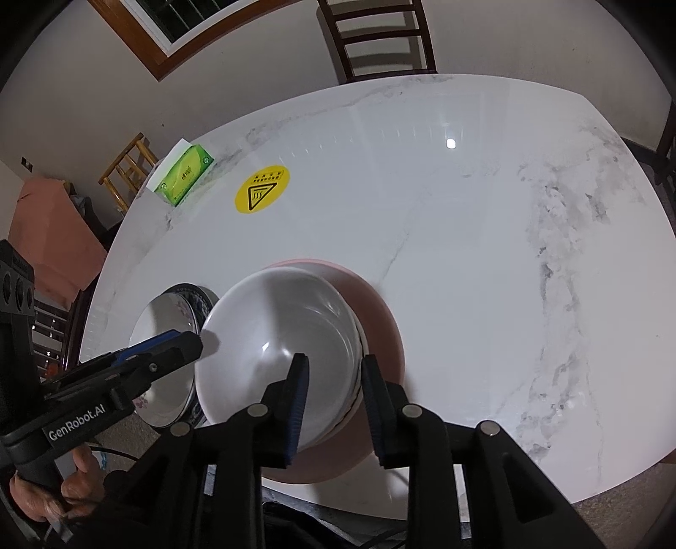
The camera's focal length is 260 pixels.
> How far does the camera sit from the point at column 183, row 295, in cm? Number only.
29.2
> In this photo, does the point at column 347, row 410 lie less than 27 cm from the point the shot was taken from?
yep
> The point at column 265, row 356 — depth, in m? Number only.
0.177
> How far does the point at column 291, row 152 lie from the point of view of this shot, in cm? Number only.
37.8
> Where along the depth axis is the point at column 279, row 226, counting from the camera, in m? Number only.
0.316
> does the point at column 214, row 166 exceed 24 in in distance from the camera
nope
